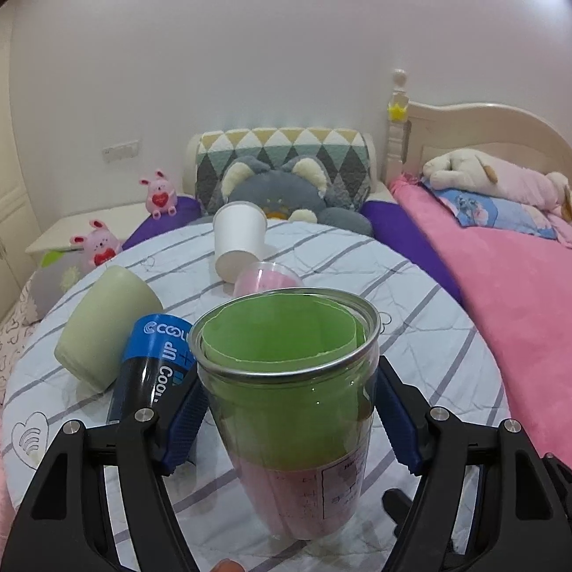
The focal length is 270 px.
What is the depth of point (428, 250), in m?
0.64
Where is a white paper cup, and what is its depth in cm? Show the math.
Pixel: (240, 221)
Edges: (214, 243), (264, 241)
Size in the image = √((264 - 214)² + (243 - 241)²) = 50 px
Real size ≈ 5.8 cm
Distance = focal length · real size / size in the image = 270 · 5.8 / 50 = 31.3 cm
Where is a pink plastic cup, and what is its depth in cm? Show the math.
Pixel: (260, 276)
Edges: (235, 281), (293, 271)
Size in the image = √((293 - 235)² + (281 - 271)²) = 59 px
Real size ≈ 5.0 cm
Distance = focal length · real size / size in the image = 270 · 5.0 / 59 = 22.9 cm
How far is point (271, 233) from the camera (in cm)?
39.9
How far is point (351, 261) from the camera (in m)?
0.34
